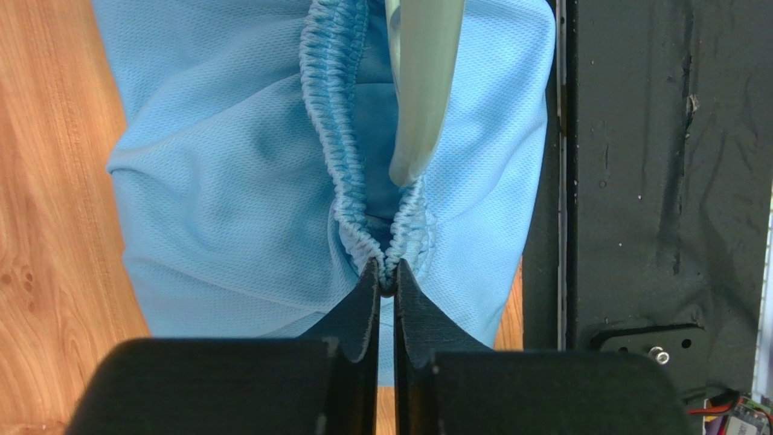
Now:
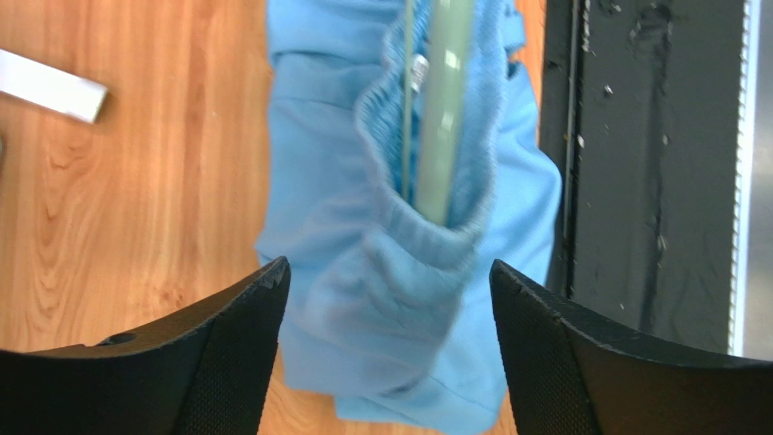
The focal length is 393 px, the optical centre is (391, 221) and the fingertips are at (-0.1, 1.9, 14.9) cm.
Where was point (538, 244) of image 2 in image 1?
[526, 127]
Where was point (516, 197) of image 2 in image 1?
[490, 61]
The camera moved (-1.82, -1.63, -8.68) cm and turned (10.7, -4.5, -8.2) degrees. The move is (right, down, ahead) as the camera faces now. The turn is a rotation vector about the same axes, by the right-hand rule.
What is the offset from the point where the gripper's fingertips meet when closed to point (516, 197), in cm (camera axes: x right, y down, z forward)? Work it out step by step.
Match in image 1: (490, 61)
Lens distortion: small
Corrected for the turn = (490, 61) rotated by (-10.7, 4.5, 8.2) degrees = (534, 155)
Parallax in y = 155 - 197 = -42 px
Pixels from centre = 155 - 221 = -66 px
Depth = (focal length * move down - pixels from centre * move ahead) / parallax = (393 * (-1.63) - (-66) * (-8.68)) / (-42) = (-640.59 - 572.88) / (-42) = -1213.47 / (-42) = 28.9 cm
Right of the camera = (x - centre x) * depth / focal length = (516 - 391) * 28.9 / 393 = 9.2 cm
Down from the camera = (y - centre y) * depth / focal length = (197 - 221) * 28.9 / 393 = -1.8 cm
From the fingertips = (right, down, depth) - fingertips = (9.2, -1.8, 28.9) - (-0.1, 1.9, 14.9) = (9.3, -3.7, 14.0) cm
Between the fingers? no
